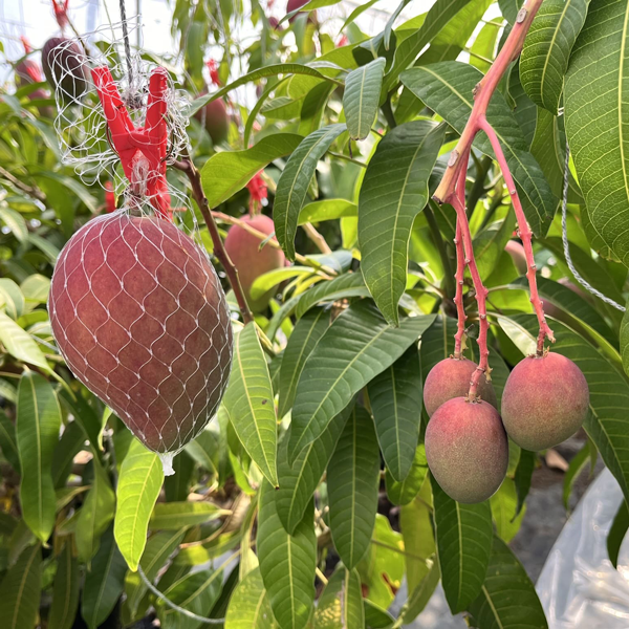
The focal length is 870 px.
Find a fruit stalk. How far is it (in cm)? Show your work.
Location: (215, 235)
Edges: (183, 159), (251, 321)
Size in the image = √((251 - 183)² + (321 - 159)²) = 176 px
Actual size ≈ 10.9 cm
Depth = focal length · actual size / size in the image = 870 · 10.9 / 176 = 53.9 cm
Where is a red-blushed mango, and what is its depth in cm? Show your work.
Location: (143, 325)
Edges: (101, 216), (189, 440)
Size in the image = √((189 - 101)² + (440 - 216)²) = 241 px
Actual size ≈ 12.7 cm
Depth = focal length · actual size / size in the image = 870 · 12.7 / 241 = 45.8 cm
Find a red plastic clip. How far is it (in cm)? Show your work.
Location: (141, 138)
Edges: (106, 66), (163, 217)
Size in the image = √((163 - 106)² + (217 - 66)²) = 161 px
Actual size ≈ 8.5 cm
Depth = focal length · actual size / size in the image = 870 · 8.5 / 161 = 45.9 cm
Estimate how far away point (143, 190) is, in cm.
47.5
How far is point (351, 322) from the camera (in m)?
0.593
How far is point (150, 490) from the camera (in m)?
0.595
